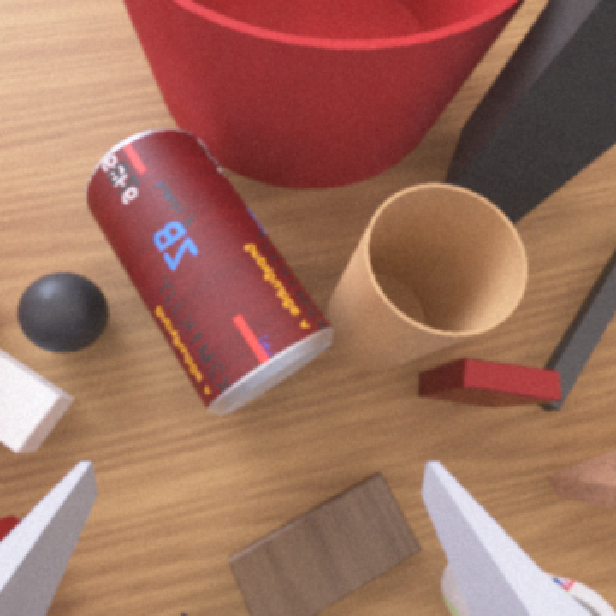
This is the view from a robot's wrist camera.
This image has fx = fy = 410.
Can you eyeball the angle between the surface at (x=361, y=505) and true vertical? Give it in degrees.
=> roughly 90°
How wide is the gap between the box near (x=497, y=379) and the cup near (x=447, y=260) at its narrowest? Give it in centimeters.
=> roughly 0.8 cm
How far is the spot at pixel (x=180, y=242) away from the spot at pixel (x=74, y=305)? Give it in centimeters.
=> roughly 6.2 cm
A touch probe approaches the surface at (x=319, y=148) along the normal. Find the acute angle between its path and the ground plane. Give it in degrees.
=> roughly 5°
